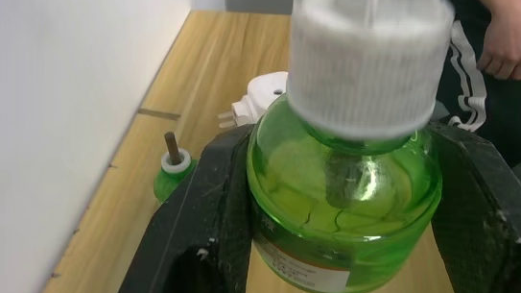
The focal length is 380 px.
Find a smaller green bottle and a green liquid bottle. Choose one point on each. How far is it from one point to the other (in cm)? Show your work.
Smaller green bottle: pixel (177, 163), depth: about 26.7 cm
Green liquid bottle: pixel (343, 208), depth: about 6.7 cm
Offset across the image: about 9.8 cm
Depth offset = 26.7 - 6.7 = 20.0 cm
Distance = sqrt(offset across the image^2 + depth offset^2) = sqrt(9.8^2 + 20.0^2) = 22.3 cm
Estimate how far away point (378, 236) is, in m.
0.068
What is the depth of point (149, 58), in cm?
43.1
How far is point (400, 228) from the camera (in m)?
0.070
